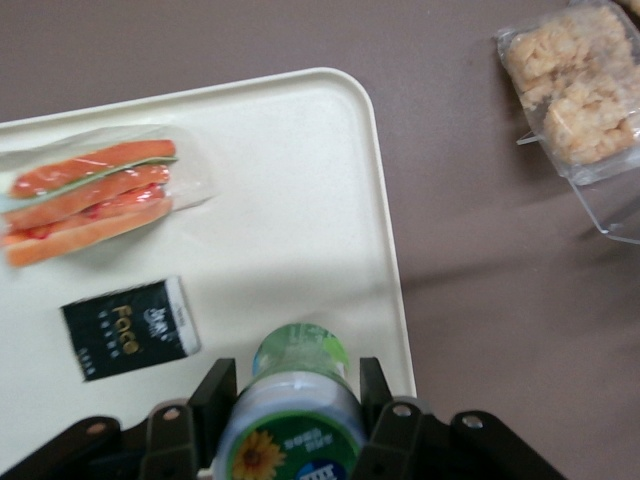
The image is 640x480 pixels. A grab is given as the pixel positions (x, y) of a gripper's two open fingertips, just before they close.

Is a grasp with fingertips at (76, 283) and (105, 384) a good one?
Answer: Yes

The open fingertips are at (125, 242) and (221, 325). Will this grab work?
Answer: No

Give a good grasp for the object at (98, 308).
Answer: [[89, 280], [180, 366]]

